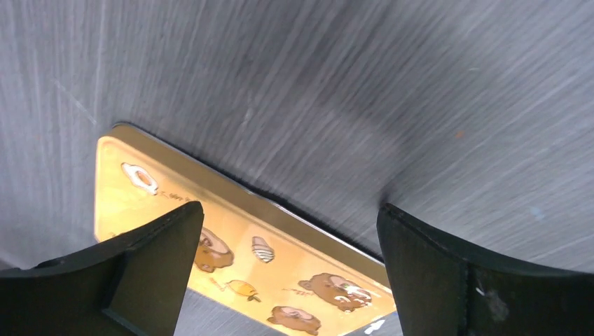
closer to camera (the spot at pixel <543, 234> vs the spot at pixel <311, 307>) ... the spot at pixel <543, 234>
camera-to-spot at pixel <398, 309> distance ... 11.9 cm
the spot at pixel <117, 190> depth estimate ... 17.3 cm
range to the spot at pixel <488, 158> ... 12.0 cm
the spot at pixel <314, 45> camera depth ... 11.1 cm
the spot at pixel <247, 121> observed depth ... 13.9 cm
